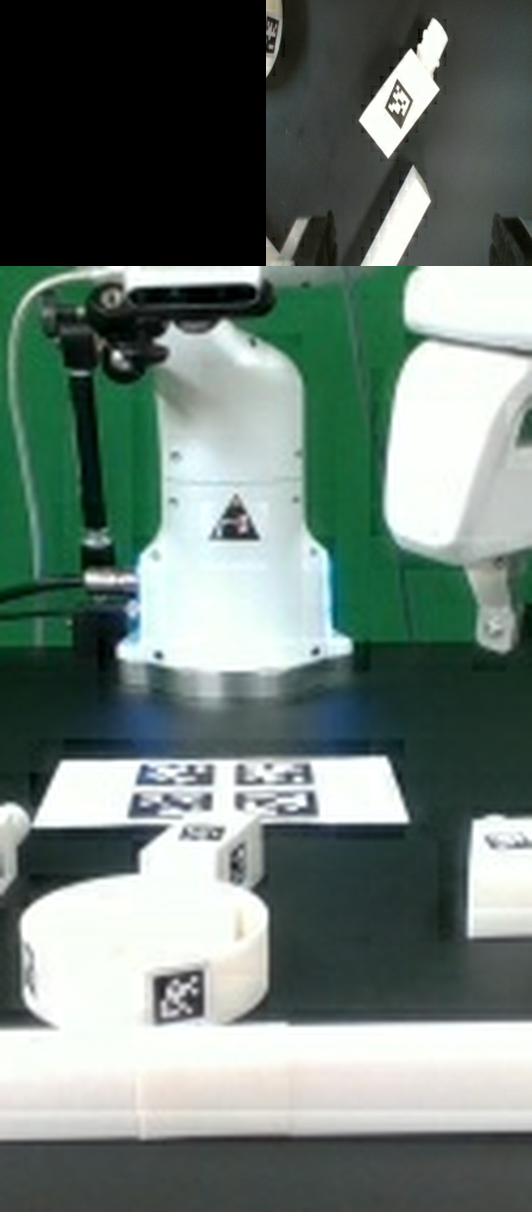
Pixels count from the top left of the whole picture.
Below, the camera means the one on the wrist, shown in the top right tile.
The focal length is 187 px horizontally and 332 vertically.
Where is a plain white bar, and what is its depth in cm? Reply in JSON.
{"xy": [399, 214], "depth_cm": 19.6}
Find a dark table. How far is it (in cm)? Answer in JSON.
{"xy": [319, 166], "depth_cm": 21.6}
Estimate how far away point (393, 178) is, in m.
0.223
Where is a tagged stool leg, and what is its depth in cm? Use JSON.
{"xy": [399, 104], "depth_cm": 17.8}
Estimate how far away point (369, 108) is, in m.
0.178
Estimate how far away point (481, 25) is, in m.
0.210
